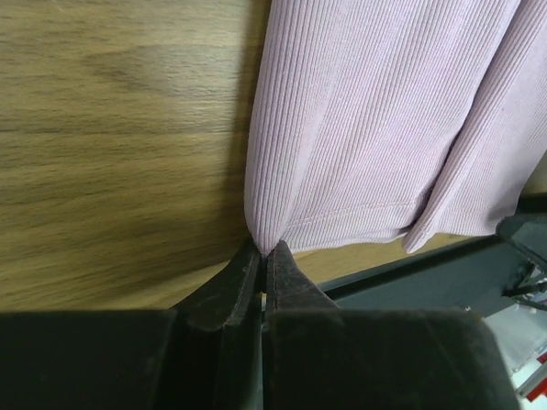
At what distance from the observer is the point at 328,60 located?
0.11 metres

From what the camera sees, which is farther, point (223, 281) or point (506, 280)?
point (506, 280)

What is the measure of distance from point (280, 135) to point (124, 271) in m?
0.07

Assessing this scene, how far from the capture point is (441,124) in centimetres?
15.2

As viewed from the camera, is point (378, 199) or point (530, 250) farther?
point (530, 250)

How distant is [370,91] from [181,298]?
109 mm

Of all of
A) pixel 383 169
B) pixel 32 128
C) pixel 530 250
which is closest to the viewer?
pixel 32 128

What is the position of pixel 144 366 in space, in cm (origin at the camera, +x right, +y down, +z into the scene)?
(-1.1, 1.4, 3.1)

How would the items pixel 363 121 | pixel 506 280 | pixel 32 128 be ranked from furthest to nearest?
pixel 506 280 → pixel 363 121 → pixel 32 128

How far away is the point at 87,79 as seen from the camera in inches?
3.45

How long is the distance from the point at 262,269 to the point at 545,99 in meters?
0.18

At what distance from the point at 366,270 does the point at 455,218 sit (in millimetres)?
60

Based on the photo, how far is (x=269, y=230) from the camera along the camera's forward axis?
0.13 metres

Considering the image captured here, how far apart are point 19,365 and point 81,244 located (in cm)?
9.0

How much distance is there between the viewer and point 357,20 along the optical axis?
0.11 meters

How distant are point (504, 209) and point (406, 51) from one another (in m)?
0.15

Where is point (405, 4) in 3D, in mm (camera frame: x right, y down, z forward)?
(42, -64, 113)

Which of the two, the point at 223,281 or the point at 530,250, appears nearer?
the point at 223,281

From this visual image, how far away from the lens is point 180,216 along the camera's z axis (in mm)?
125

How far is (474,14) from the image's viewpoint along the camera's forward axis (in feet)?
0.42

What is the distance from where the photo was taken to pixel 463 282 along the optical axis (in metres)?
0.29

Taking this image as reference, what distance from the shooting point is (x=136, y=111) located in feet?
0.32

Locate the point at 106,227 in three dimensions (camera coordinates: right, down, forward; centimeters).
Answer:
(-5.2, 0.7, 11.4)
